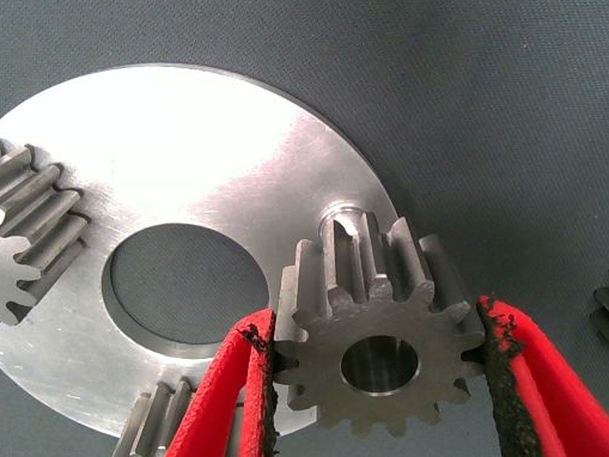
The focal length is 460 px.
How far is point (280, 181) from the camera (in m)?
0.125
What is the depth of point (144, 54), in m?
0.117
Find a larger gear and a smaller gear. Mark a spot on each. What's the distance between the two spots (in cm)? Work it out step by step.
Larger gear: at (385, 323), depth ≈ 8.1 cm
Smaller gear: at (13, 231), depth ≈ 10.0 cm
Difference in the image plane ≈ 8.1 cm
Depth difference = 10.0 - 8.1 = 1.9 cm
Total distance = √(difference in the image plane² + depth difference²) = √(8.1² + 1.9²) = 8.3 cm
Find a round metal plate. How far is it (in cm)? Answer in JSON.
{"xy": [163, 144], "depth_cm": 11.9}
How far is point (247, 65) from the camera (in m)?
0.119
